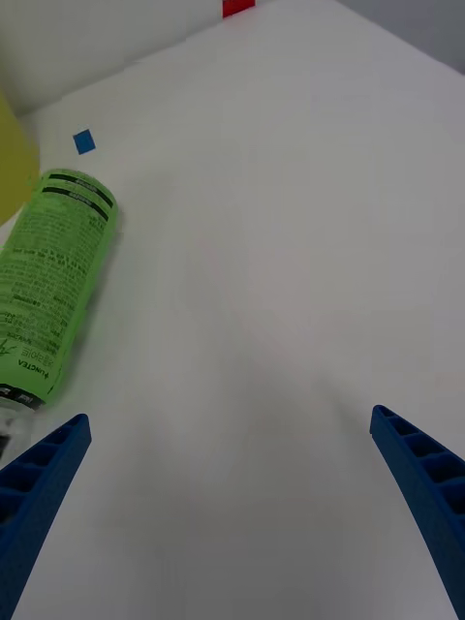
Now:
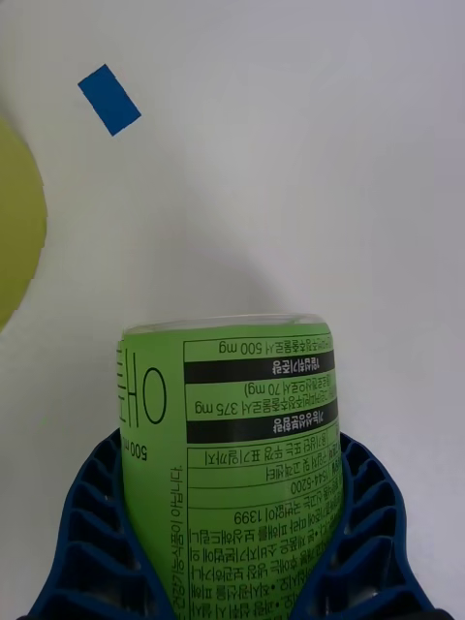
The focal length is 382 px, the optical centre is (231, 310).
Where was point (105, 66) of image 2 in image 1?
[87, 129]
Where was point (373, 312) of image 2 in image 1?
[179, 228]
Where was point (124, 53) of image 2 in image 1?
[98, 125]
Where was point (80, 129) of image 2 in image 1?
[66, 153]
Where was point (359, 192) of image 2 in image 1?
[189, 177]
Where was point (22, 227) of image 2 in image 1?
[17, 182]
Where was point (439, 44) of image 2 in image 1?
[248, 119]
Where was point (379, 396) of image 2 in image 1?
[169, 268]
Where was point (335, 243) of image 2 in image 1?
[170, 198]
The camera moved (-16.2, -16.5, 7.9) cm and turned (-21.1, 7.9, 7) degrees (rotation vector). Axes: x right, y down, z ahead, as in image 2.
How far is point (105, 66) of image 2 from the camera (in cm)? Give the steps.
In image 1: (87, 129)
Lens distortion: small
Without the rotation = (87, 129) rotated by (21.1, -7.9, -7) degrees = (-77, -86)
Parallax in x = -77 − 105 = -182 px
Pixels from centre = -77 − 231 = -308 px
Depth = (focal length × move right − pixels from centre × move ahead) ÷ parallax = (382 × (-16.2) − (-308) × 7.9) ÷ (-182) = (-6188.4 − (-2433.2)) ÷ (-182) = -3755.2 ÷ (-182) = 20.6 cm
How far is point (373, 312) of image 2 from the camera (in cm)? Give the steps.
In image 1: (179, 228)
Lens distortion: small
Without the rotation = (179, 228) rotated by (21.1, -7.9, -7) degrees = (88, 67)
Parallax in x = 88 − 373 = -285 px
Pixels from centre = 88 − 231 = -143 px
Depth = (focal length × move right − pixels from centre × move ahead) ÷ parallax = (382 × (-16.2) − (-143) × 7.9) ÷ (-285) = (-6188.4 − (-1129.7)) ÷ (-285) = -5058.7 ÷ (-285) = 17.7 cm
